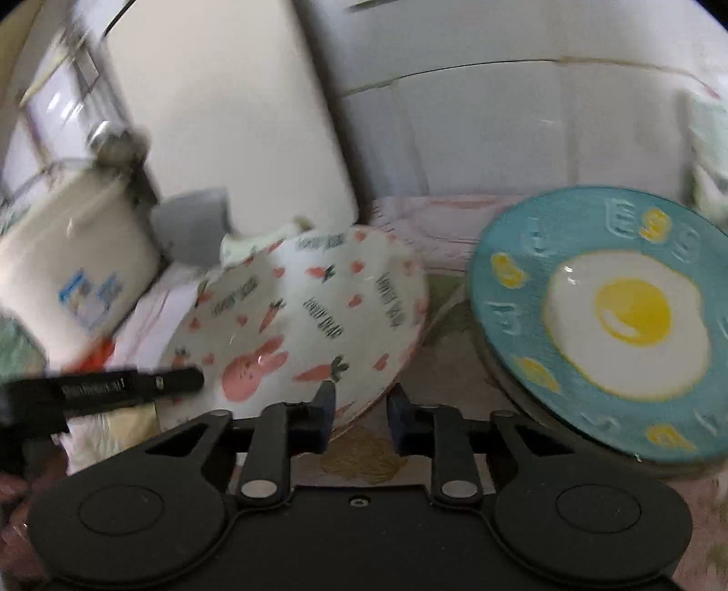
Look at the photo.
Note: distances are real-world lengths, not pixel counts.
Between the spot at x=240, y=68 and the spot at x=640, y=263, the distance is 35 cm.
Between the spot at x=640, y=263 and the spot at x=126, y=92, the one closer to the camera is the spot at x=640, y=263.
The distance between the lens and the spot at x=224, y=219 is 34 cm.
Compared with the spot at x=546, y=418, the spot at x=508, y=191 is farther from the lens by 18 cm.
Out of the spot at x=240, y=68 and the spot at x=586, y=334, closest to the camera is the spot at x=586, y=334.
